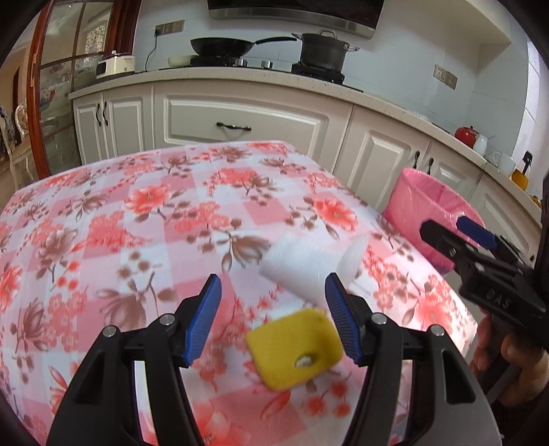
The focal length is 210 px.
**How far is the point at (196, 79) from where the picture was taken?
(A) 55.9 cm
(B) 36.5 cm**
(A) 55.9 cm

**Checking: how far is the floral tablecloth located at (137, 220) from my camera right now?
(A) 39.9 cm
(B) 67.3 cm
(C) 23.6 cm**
(C) 23.6 cm

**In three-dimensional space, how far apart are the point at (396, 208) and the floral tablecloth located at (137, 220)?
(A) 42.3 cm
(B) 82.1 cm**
(A) 42.3 cm

